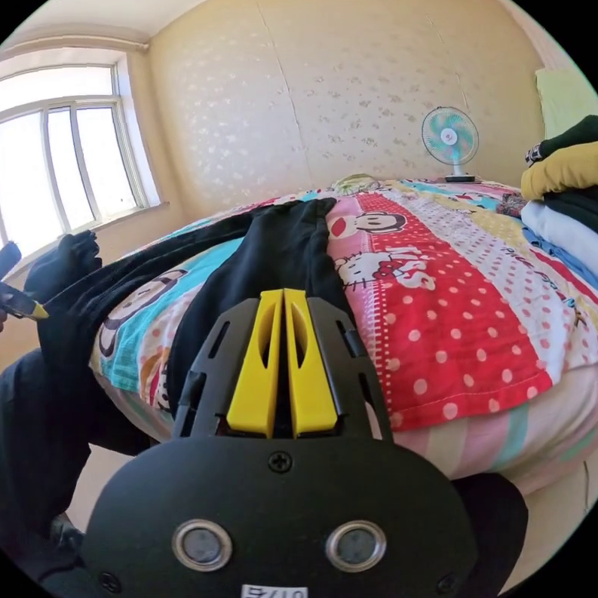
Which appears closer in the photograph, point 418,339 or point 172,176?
point 418,339

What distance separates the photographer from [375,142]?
4.318ft

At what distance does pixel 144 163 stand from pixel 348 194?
80.40 inches

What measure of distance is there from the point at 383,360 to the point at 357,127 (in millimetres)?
1812

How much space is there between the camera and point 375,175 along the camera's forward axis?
1458mm

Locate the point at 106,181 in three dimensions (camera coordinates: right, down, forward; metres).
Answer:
(-1.801, -1.140, 1.280)

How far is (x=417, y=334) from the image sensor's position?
16.2 centimetres

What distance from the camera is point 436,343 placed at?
0.151 meters

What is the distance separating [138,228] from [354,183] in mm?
1832

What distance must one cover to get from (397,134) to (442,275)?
168.4 centimetres

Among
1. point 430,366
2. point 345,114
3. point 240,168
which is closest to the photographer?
point 430,366

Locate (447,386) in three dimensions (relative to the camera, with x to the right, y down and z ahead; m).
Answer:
(0.109, 0.062, 0.125)

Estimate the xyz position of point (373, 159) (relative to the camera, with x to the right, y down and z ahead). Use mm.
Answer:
(604, -1075, 1392)

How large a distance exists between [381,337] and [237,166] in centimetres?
210.2

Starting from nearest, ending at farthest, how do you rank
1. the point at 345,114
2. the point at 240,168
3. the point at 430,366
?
the point at 430,366, the point at 345,114, the point at 240,168

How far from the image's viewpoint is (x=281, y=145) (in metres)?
1.513

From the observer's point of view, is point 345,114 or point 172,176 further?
point 172,176

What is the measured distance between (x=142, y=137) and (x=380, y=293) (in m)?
2.567

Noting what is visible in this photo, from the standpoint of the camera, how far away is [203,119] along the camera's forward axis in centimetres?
147.3

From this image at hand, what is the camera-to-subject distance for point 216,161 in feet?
5.617

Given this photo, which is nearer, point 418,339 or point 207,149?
point 418,339

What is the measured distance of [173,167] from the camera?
5.938ft

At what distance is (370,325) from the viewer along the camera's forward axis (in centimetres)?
18.1
